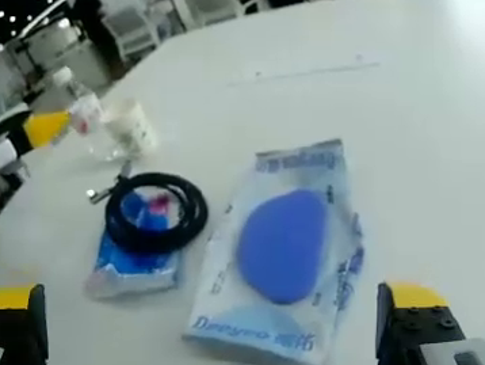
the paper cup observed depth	41.0 centimetres.
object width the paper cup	5.9 centimetres.
